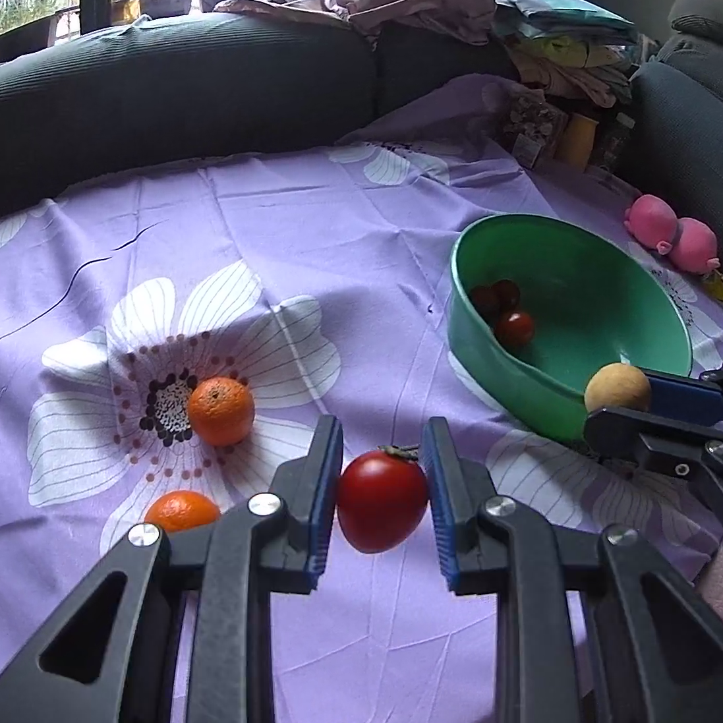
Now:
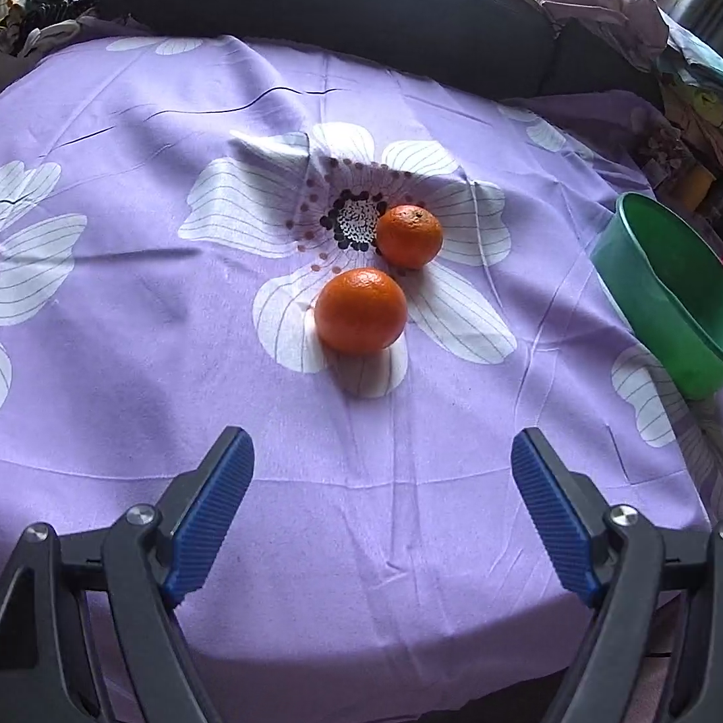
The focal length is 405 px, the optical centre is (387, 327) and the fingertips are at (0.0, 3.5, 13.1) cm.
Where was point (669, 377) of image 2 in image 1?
[564, 448]
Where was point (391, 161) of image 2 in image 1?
[188, 323]
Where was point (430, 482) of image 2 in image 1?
[289, 670]
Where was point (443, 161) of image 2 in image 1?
[246, 290]
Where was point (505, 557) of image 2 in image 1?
[373, 722]
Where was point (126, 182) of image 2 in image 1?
out of view
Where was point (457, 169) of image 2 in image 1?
[260, 296]
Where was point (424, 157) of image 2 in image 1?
[227, 294]
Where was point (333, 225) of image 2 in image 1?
[154, 423]
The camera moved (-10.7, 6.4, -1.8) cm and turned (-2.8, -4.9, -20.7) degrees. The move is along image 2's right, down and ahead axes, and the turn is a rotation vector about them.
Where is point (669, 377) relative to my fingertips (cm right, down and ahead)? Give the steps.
In image 1: (564, 448)
Lens distortion: too large to triangulate
Estimated depth: about 23.6 cm
Right of the camera: about 20.2 cm
Down from the camera: about 3.6 cm
From the fingertips = (right, down, depth) - fingertips = (20.2, 3.6, 23.6) - (0.0, 3.5, 13.1) = (20.2, 0.1, 10.5) cm
Would closing now pinch that exact spot? no
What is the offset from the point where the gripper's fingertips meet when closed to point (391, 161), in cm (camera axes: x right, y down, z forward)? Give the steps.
In image 1: (188, 323)
Lens distortion: too large to triangulate
Estimated depth: about 28.4 cm
Right of the camera: about 0.3 cm
Down from the camera: about -12.4 cm
From the fingertips = (right, down, depth) - fingertips = (0.3, -12.4, 28.4) - (0.0, 3.5, 13.1) = (0.3, -15.9, 15.3) cm
Would closing now pinch that exact spot? no
